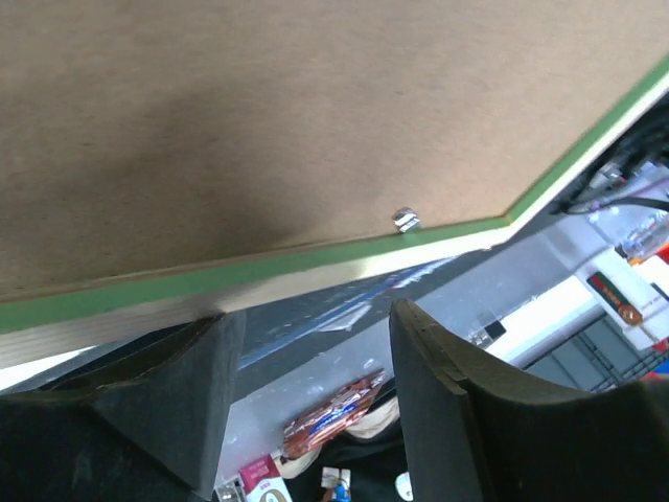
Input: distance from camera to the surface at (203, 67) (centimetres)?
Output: 8.0 cm
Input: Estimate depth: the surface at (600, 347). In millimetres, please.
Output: 1485 mm
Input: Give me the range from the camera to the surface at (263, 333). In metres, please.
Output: 0.206 m
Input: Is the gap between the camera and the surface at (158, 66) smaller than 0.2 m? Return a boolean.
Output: True
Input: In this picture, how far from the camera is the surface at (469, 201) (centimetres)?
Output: 19.8 cm
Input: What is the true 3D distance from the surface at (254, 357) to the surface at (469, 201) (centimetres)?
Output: 14.0 cm
